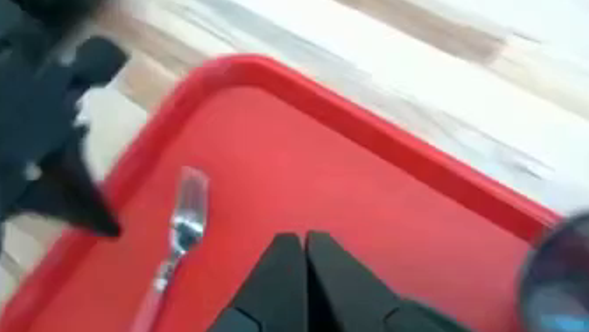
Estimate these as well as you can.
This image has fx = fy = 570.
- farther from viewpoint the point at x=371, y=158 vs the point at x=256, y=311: the point at x=371, y=158
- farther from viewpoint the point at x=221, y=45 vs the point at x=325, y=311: the point at x=221, y=45
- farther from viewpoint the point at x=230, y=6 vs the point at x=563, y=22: the point at x=230, y=6
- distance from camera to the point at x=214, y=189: 0.471 metres
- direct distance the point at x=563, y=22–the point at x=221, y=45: 0.281 metres
